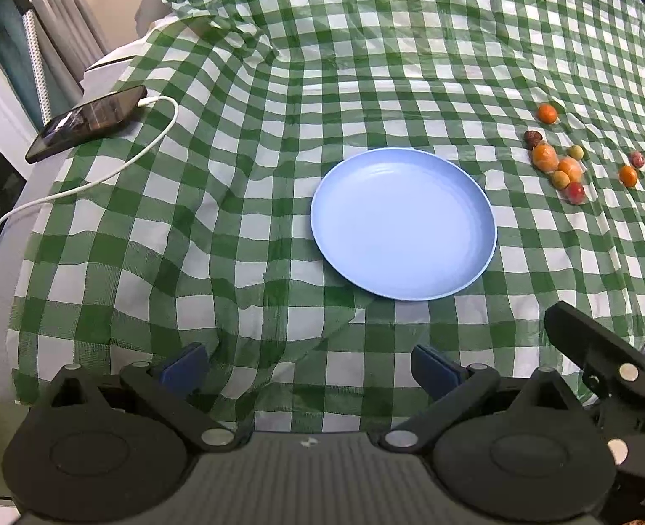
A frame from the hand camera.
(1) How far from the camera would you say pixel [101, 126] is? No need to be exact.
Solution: ~0.23 m
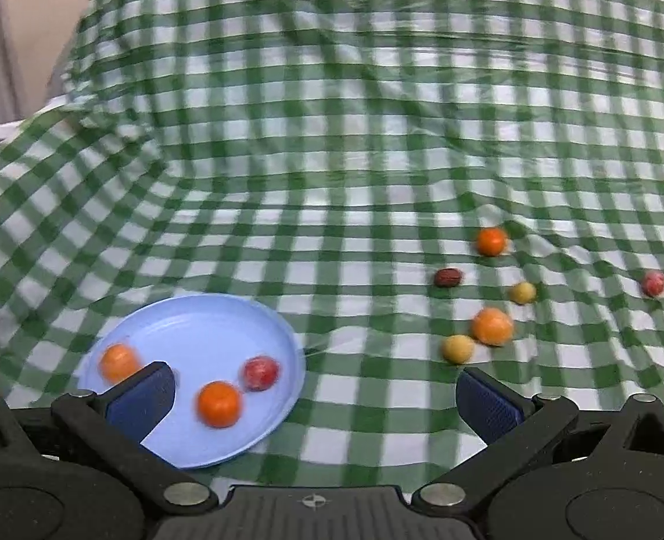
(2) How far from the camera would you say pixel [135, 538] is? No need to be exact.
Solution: ~0.04 m
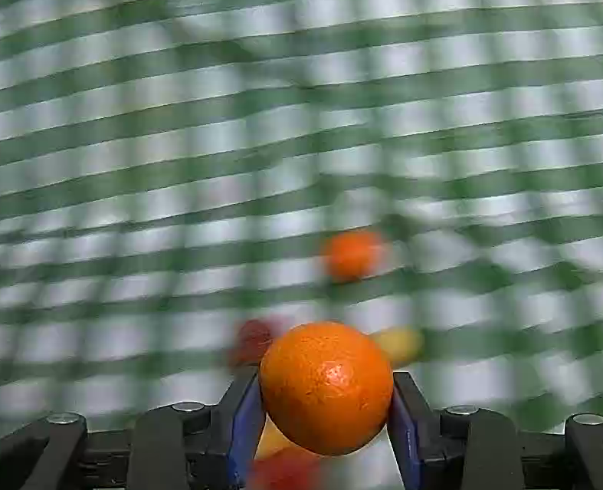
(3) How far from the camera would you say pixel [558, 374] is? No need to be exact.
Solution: ~0.30 m
